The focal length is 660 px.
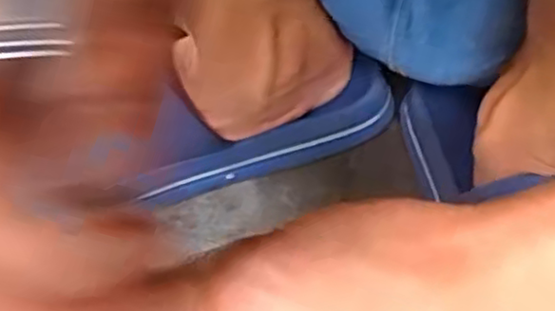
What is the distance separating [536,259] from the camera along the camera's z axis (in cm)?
15.2

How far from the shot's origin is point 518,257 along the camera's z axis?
0.502 feet

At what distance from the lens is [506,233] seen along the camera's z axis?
0.509ft

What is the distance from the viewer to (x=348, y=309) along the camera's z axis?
152 millimetres

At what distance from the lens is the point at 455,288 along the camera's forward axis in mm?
151

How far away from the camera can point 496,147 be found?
1.102 ft

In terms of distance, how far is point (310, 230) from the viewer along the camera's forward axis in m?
0.16
